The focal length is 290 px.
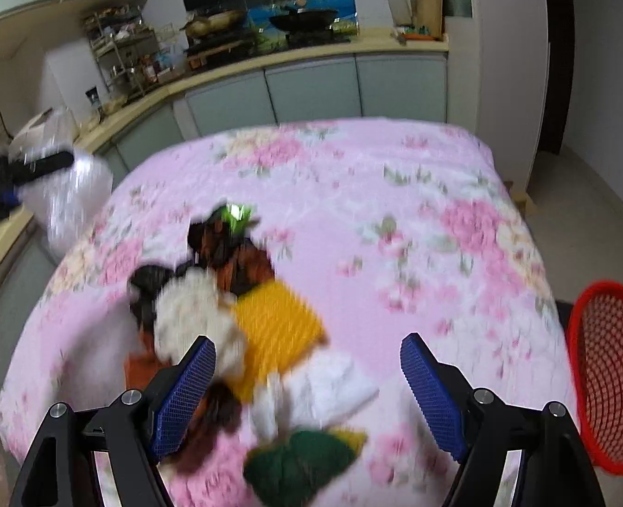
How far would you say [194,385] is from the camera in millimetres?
89

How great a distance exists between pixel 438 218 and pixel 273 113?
3.434ft

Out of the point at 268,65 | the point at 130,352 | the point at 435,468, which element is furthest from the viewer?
the point at 268,65

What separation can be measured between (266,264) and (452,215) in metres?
0.188

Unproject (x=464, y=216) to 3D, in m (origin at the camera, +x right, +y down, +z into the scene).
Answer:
(0.155, -0.039, 0.259)

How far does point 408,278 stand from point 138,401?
208mm

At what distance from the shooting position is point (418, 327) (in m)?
0.193

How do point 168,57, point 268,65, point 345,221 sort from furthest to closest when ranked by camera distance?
point 168,57 → point 268,65 → point 345,221

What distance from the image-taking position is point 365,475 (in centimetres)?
12.9

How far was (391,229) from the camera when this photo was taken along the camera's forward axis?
26.7cm

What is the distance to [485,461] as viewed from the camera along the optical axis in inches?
1.73

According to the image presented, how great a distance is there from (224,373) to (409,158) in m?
0.337

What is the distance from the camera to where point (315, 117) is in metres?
1.111

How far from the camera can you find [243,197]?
13.81 inches

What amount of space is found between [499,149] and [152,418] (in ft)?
3.935

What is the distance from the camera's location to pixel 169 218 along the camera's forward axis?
0.354 meters

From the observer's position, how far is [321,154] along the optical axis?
387 mm

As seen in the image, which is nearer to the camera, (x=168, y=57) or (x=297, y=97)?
(x=297, y=97)

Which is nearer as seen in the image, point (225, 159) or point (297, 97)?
point (225, 159)

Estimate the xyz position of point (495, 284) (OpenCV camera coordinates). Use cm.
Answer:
(15.3, 2.4, 20.0)

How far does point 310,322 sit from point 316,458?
0.089 meters

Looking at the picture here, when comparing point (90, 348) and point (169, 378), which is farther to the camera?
point (90, 348)

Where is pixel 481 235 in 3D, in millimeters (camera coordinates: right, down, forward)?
(163, -19, 238)
